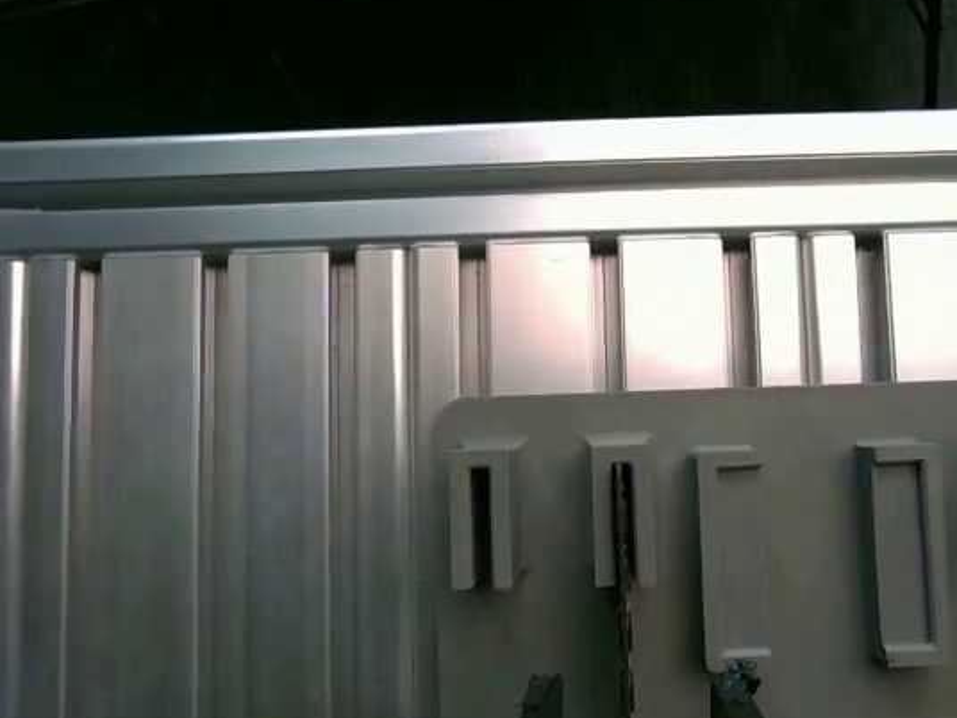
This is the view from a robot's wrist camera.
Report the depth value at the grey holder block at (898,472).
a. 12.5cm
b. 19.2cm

b.

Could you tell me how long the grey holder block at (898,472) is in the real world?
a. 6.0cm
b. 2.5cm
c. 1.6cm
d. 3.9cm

a.

